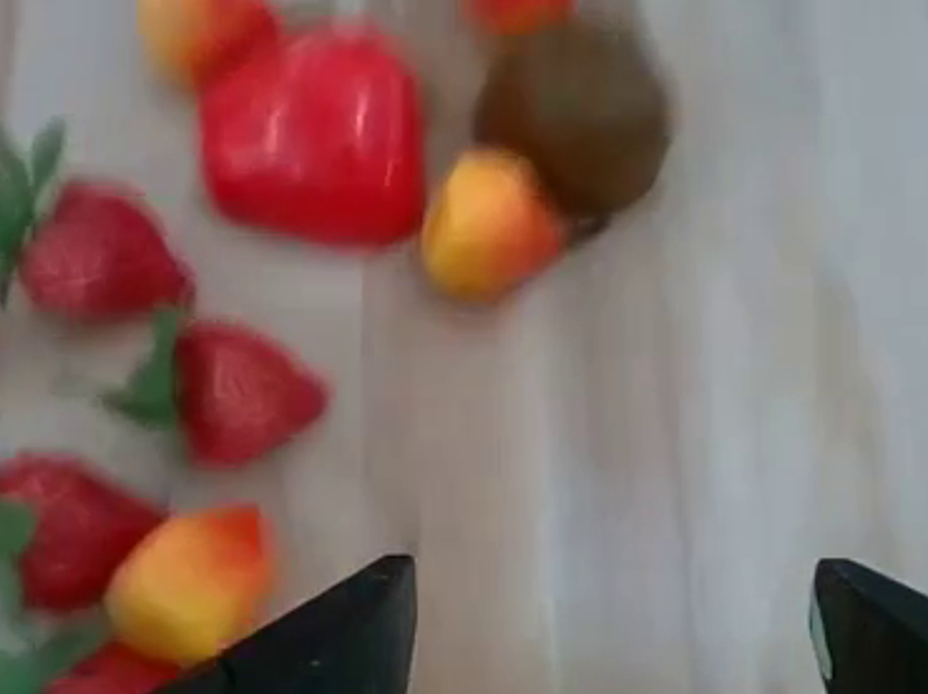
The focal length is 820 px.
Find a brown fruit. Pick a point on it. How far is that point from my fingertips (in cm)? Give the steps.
Where the fingertips would meet: pixel (618, 588), depth ≈ 10.9 cm
Brown fruit: pixel (574, 106), depth ≈ 19.4 cm
Forward = object depth - fingertip depth = 19.4 - 10.9 = 8.5 cm
Right of the fingertips ≈ -0.2 cm
Down from the fingertips ≈ -10.0 cm
Total distance = sqrt(forward^2 + right^2 + down^2) = sqrt(8.5^2 + (-0.2)^2 + (-10.0)^2) = 13.1 cm
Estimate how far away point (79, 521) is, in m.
0.156
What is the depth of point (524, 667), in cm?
18.6
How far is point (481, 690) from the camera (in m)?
0.184
